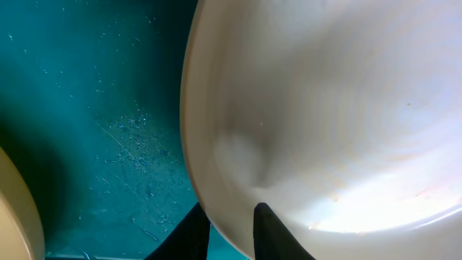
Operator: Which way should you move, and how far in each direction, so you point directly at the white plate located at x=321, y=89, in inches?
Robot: You'd go 1.4 inches to the right and 1.8 inches up.
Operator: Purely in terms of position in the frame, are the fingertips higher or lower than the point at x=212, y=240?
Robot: The fingertips are higher in the frame.
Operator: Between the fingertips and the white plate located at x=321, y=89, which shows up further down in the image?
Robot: In the image, the fingertips appear further down.
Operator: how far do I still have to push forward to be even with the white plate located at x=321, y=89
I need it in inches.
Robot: 0.7 inches along the approach axis.
